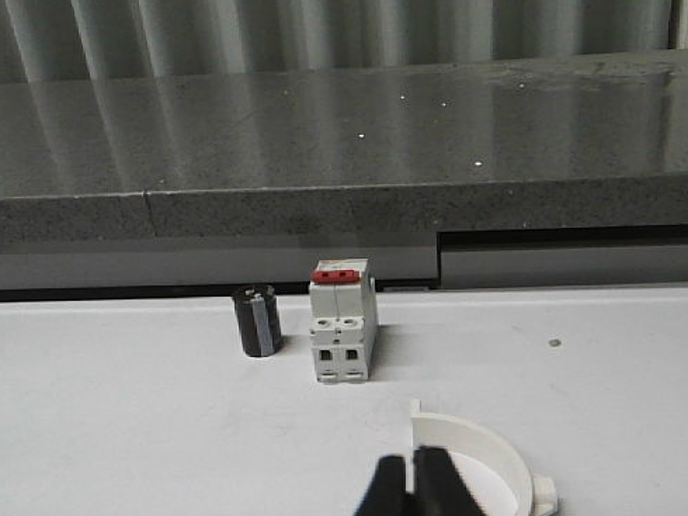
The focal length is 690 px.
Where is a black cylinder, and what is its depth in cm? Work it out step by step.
Pixel: (256, 301)
Edge pixels: (251, 286), (265, 356)
Size in the image = √((265 - 251)² + (356 - 286)²) = 71 px
Actual size ≈ 5.2 cm
Depth = focal length · actual size / size in the image = 690 · 5.2 / 71 = 50.5 cm
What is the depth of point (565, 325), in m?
0.520
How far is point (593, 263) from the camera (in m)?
0.567
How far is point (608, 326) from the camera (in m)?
0.514
